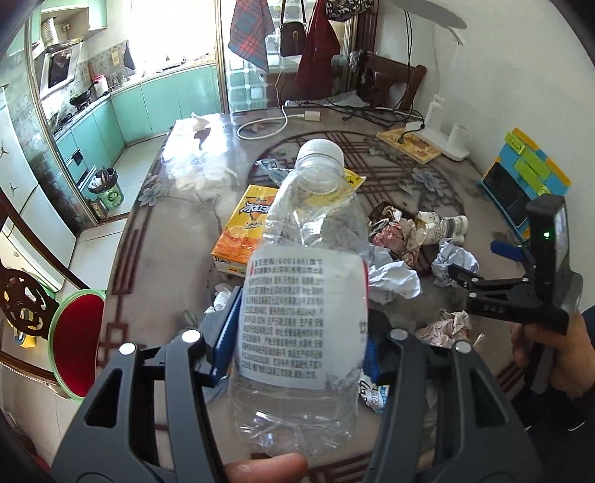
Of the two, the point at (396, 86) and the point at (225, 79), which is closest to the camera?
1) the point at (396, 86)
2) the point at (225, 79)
1

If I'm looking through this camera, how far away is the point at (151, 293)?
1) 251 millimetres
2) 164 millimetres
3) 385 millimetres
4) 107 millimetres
1

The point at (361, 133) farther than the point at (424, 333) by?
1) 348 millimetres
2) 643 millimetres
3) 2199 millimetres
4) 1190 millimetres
1

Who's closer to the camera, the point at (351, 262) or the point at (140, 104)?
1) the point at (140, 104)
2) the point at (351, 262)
2

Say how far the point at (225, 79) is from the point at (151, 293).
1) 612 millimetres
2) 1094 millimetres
2

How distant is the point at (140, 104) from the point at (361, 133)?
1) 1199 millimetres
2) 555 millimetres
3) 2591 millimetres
3

